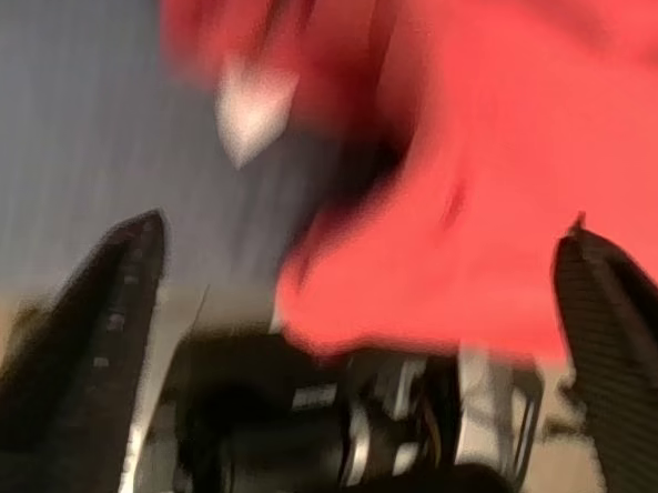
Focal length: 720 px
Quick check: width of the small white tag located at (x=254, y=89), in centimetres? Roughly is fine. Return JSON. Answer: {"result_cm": 2}
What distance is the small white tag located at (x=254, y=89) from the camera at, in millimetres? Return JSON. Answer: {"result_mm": 174}
